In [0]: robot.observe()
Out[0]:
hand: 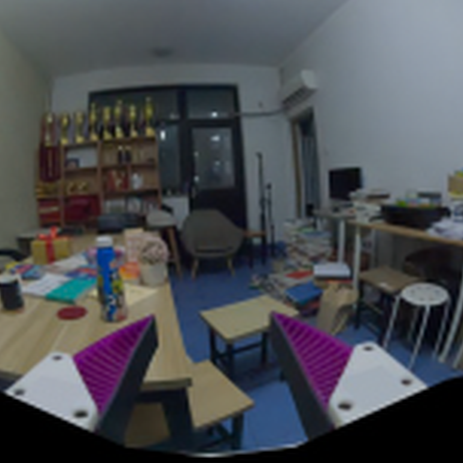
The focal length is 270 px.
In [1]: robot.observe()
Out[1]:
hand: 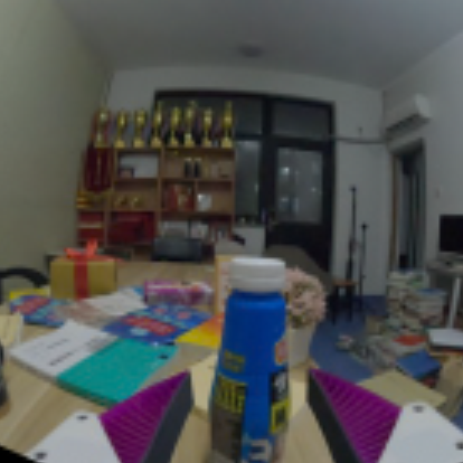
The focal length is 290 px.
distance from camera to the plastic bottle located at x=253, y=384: 0.2 meters
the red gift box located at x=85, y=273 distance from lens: 0.7 meters
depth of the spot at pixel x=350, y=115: 3.5 meters
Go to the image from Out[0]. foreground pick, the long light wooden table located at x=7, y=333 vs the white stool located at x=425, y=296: The long light wooden table
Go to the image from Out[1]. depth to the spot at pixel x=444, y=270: 1.9 meters
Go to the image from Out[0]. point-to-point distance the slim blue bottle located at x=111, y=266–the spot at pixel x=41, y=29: 3.0 meters
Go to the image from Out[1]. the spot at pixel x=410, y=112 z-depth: 2.6 meters
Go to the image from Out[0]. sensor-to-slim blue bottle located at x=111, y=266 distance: 0.6 meters
